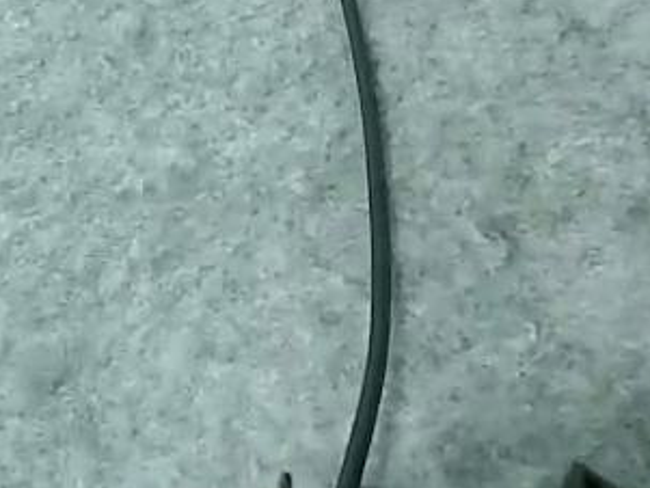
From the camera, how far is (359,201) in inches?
9.14

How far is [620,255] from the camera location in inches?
7.69

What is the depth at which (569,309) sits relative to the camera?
7.67 inches

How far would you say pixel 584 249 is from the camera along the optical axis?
200 millimetres

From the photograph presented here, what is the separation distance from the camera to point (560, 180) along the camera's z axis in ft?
0.687

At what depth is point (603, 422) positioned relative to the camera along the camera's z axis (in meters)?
0.183

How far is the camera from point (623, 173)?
20.4cm

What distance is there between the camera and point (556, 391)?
189mm
